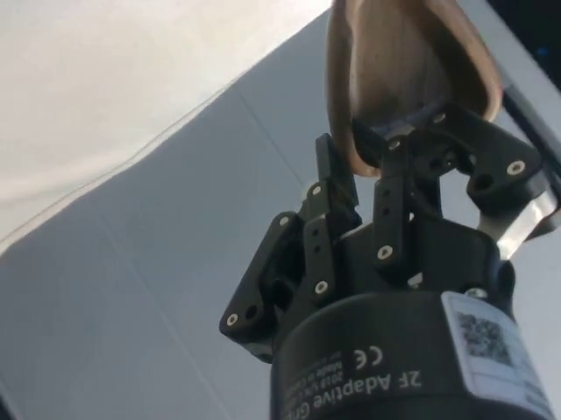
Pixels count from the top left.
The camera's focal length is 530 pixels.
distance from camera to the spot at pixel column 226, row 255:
112.4 cm
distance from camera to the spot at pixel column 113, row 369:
113.2 cm
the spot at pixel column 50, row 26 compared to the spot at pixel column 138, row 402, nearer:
the spot at pixel column 50, row 26
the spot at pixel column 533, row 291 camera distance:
112.7 cm
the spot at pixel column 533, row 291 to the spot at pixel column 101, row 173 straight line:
95.7 cm
